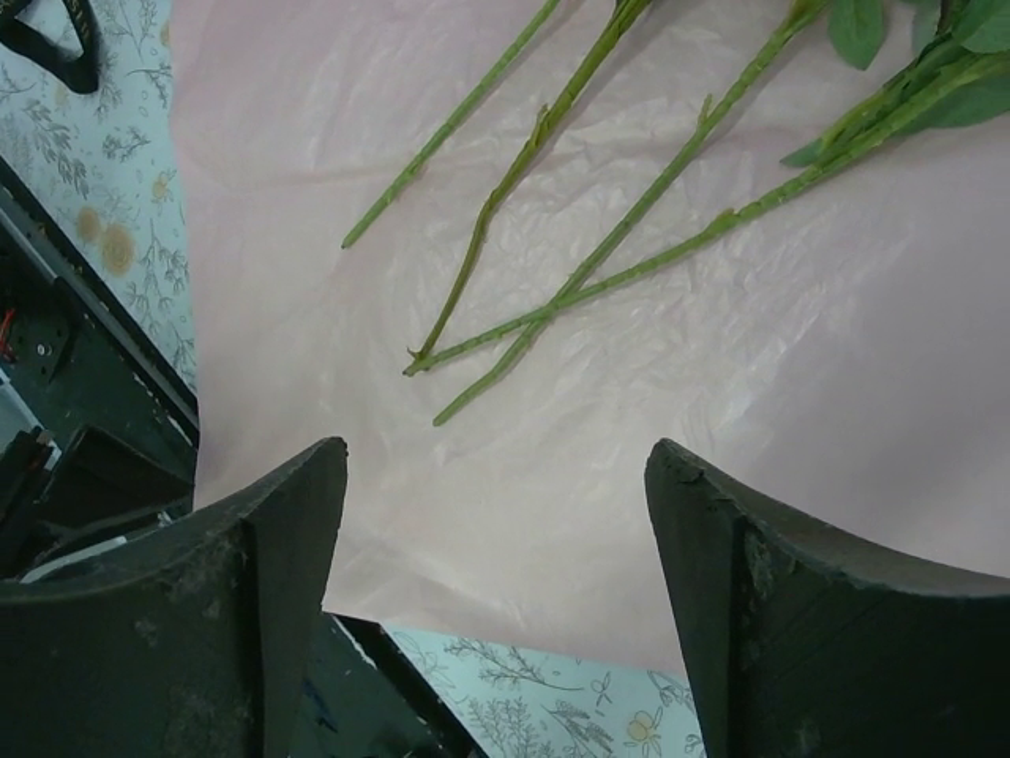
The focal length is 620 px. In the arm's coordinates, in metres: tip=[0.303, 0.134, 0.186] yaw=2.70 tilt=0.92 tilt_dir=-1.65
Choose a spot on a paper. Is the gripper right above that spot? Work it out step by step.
Paper: pixel (822, 354)
Spot straight below the gripper: (639, 400)
Gap right in the picture ≈ 0.081 m
Gap up in the picture ≈ 0.023 m
Picture right, in the arm's axes = (cos(yaw), sin(yaw)) = (cos(2.70), sin(2.70)) = (-0.904, 0.427)
Picture up, in the arm's axes = (-sin(yaw), cos(yaw)) = (-0.427, -0.904)
Move = gap right × picture right + gap up × picture up = 0.081 × (-0.904, 0.427) + 0.023 × (-0.427, -0.904) = (-0.083, 0.014) m
New position = tip + move = (0.303, 0.134) + (-0.083, 0.014) = (0.220, 0.148) m
Length of the move = √((-0.083)² + 0.014²) = 0.084 m
Lined up (within 0.02 m)? 0.084 ≥ 0.02, so no
